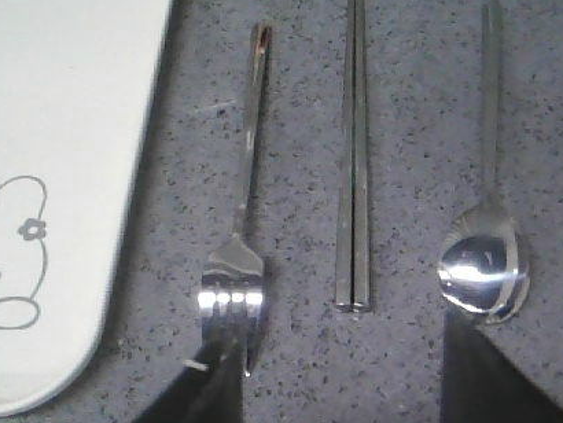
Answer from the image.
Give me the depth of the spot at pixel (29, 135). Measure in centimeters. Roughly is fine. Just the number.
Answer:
32
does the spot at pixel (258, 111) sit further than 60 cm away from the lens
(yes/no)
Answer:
No
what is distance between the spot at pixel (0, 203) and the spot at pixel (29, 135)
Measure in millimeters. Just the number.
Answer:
37
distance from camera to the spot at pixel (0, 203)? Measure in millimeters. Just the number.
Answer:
302
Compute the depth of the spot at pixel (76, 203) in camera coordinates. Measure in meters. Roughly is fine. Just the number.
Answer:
0.30
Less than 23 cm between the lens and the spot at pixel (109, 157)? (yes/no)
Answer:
No
